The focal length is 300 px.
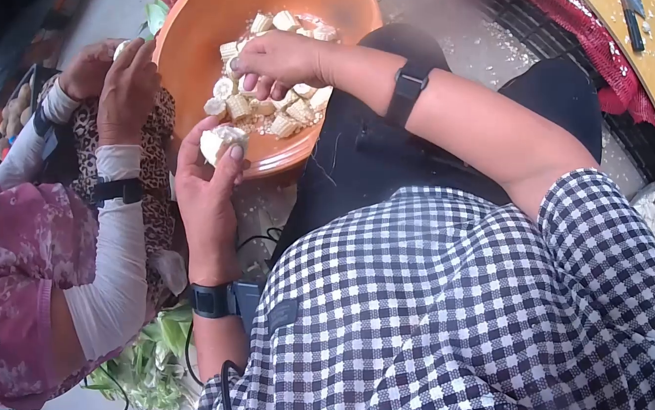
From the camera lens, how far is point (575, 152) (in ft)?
0.611

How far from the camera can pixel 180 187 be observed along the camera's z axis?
0.923ft

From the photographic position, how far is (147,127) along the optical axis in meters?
0.468

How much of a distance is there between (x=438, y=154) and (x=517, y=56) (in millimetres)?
579

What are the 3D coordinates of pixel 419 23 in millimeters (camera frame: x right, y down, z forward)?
(214, -464, 639)

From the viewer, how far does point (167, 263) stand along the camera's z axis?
0.457 m

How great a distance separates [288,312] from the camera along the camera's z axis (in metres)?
0.215

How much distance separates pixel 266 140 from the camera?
69.4cm

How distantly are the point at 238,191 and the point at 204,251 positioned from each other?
18.27 inches

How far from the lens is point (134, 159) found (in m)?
0.314

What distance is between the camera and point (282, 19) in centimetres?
63.1

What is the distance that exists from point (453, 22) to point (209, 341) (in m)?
0.821

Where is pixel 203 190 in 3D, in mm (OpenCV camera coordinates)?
(-121, -15, 276)

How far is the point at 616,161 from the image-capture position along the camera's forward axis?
1.893ft

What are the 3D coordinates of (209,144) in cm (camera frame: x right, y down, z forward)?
(-11.9, -6.1, 28.5)
